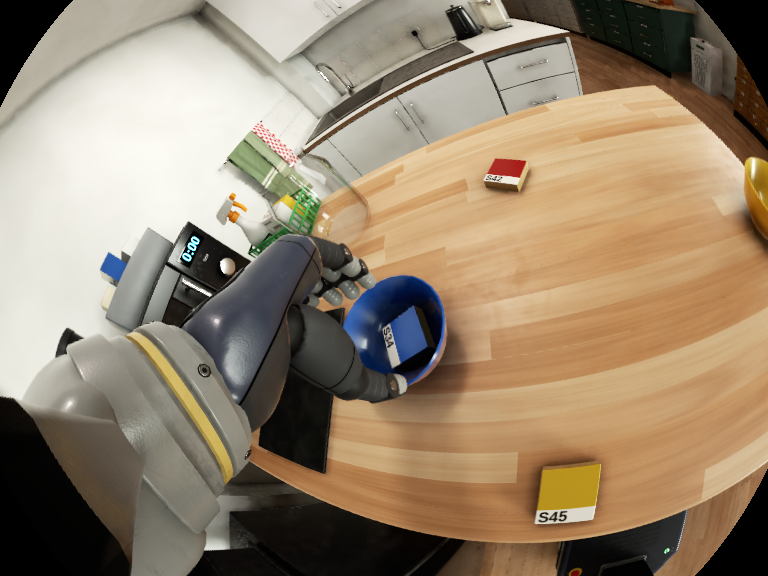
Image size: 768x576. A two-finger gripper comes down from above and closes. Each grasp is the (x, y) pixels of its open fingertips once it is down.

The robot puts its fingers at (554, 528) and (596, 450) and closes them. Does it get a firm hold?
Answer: Yes

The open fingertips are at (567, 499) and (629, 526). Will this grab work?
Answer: No

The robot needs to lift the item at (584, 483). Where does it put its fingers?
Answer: [[528, 493], [605, 486]]

